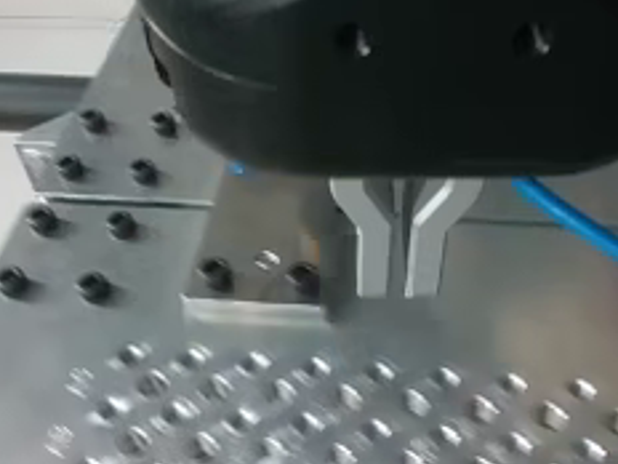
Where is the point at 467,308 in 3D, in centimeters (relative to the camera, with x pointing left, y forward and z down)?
(-5.2, 26.5, 2.5)

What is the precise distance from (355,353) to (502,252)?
6.7cm

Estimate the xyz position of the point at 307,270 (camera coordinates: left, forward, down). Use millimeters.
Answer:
(0, 274, 13)

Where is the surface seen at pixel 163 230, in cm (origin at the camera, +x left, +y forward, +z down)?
(5.4, 30.1, 0.0)

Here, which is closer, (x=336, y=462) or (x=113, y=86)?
(x=336, y=462)

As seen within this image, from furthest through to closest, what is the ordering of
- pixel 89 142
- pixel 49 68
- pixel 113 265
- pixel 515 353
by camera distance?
pixel 49 68, pixel 89 142, pixel 113 265, pixel 515 353

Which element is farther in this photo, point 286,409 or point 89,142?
point 89,142

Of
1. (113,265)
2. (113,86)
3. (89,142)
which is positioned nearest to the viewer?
(113,265)

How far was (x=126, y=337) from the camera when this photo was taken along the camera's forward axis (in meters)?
0.267

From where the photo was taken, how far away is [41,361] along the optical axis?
26.3 centimetres

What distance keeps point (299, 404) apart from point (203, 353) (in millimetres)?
37

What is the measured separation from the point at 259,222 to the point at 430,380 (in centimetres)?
8.8

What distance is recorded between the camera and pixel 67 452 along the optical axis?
0.239 metres

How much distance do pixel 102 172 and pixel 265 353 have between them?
0.380 feet

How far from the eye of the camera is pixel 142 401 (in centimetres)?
24.9

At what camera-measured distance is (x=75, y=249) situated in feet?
0.976

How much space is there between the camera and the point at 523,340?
0.835 ft

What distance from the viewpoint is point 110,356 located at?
0.861ft

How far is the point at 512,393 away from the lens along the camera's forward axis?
0.791ft

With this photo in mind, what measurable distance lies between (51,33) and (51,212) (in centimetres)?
149.1

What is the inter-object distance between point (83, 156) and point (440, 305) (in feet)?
0.532

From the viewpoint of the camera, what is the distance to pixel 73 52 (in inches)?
64.23

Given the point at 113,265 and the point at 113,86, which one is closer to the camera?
the point at 113,265
